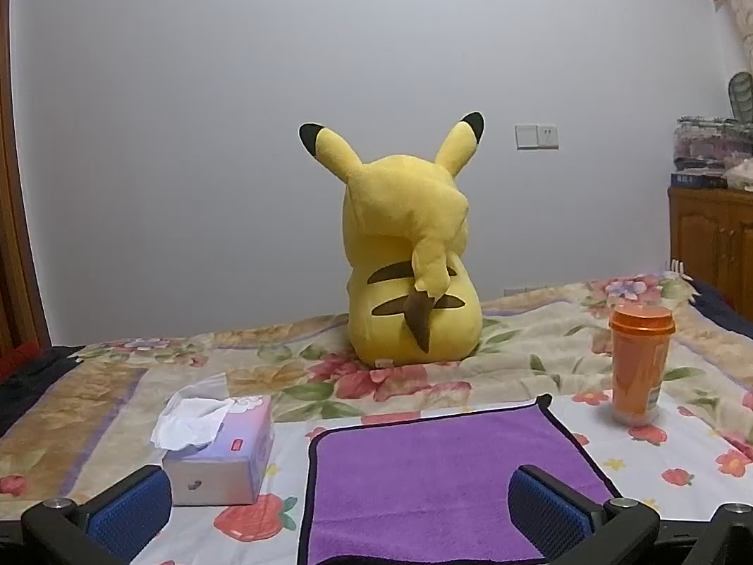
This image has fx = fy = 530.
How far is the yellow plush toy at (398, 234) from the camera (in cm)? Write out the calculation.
Real size ≈ 35.1 cm
Opposite edges: (393, 156), (407, 363)
Apparent size = √((407 − 393)² + (363 − 156)²) = 207 px
Distance = focal length × real size ÷ apparent size = 530 × 35.1 ÷ 207 = 89.9 cm
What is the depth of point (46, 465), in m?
0.593
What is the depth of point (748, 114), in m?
1.530
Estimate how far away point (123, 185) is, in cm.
174.9
